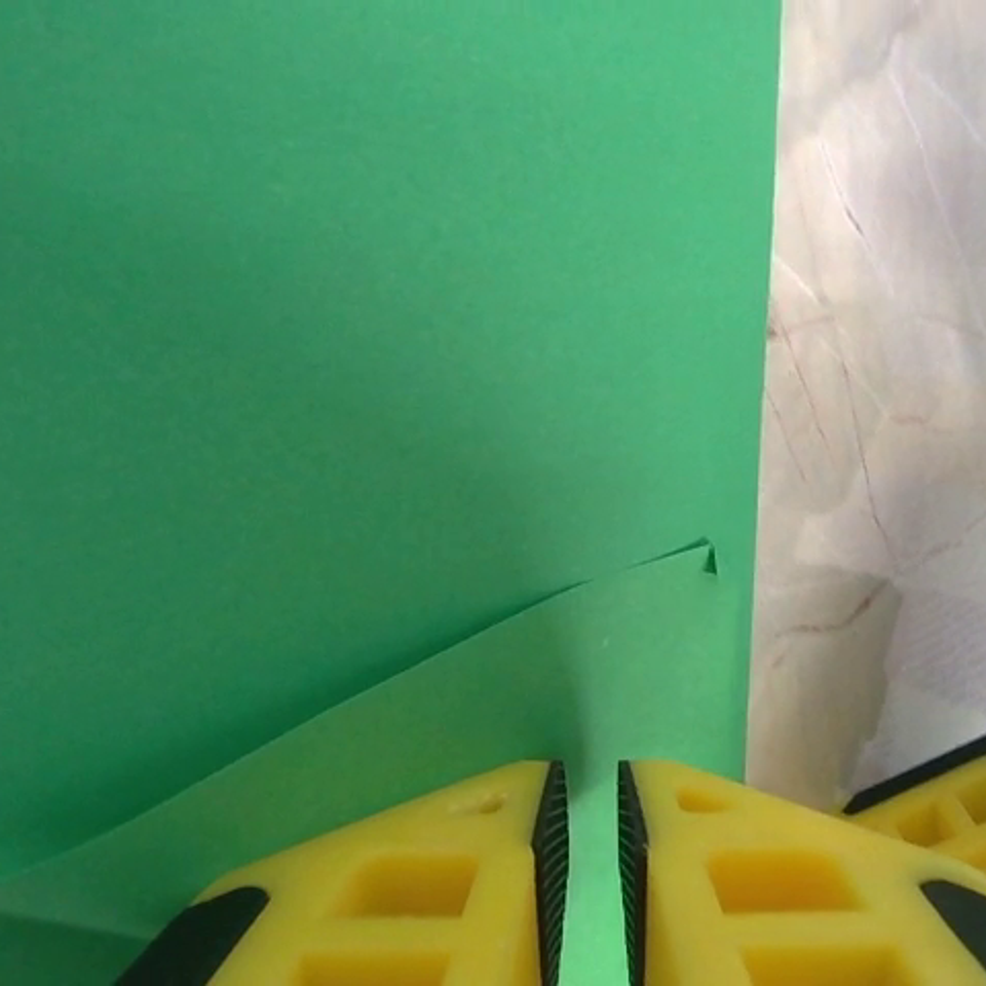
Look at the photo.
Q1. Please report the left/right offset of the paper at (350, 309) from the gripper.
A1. 2.0 centimetres left.

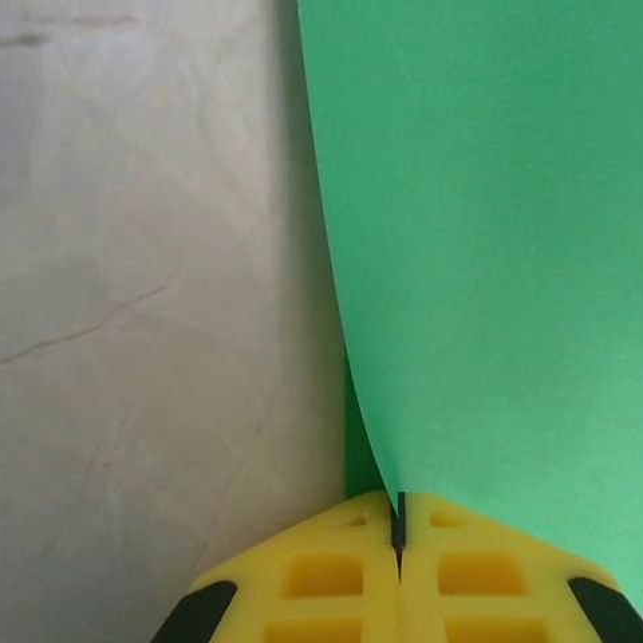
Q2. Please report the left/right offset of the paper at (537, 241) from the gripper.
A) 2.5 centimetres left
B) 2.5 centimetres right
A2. B

